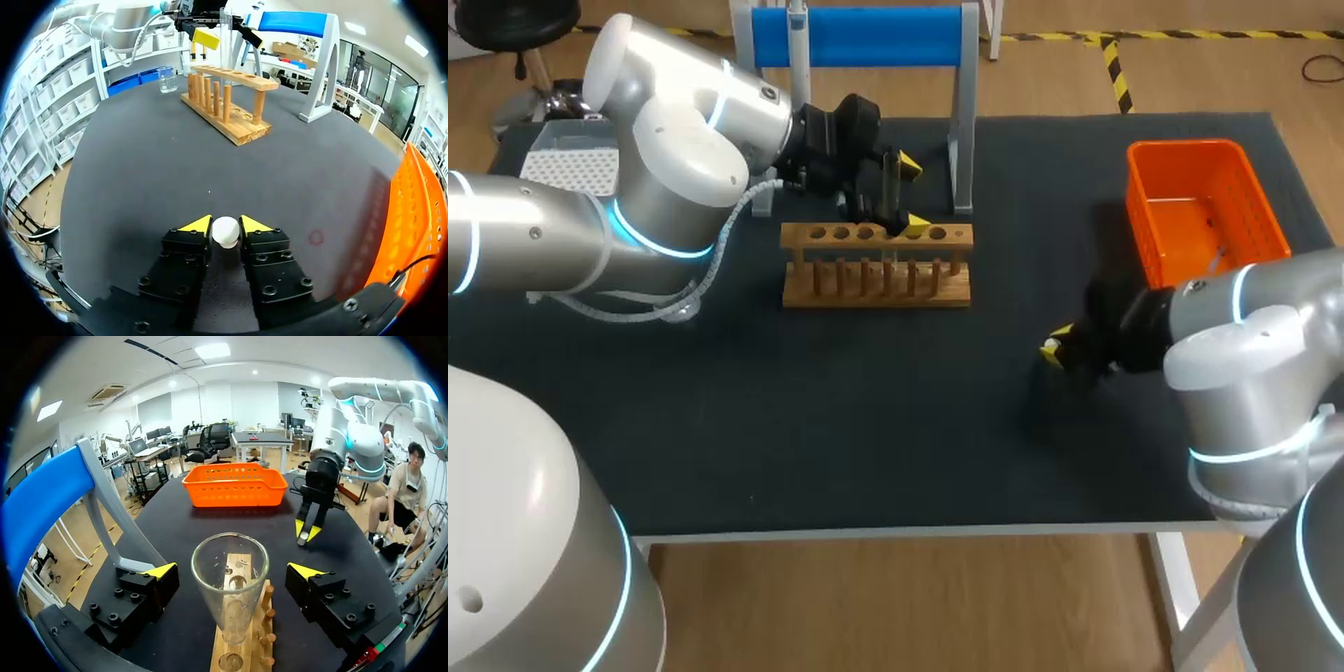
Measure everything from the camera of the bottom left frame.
How far is the point at (212, 411) from where the picture was taken?
=> Somewhere near 4.09 m.
Which lies at a shorter distance from the camera: the point at (132, 406) or the point at (291, 524)?
=> Going with the point at (291, 524).
Find the distance between the point at (291, 524) and the point at (283, 394).
=> Looks like 5.49 m.
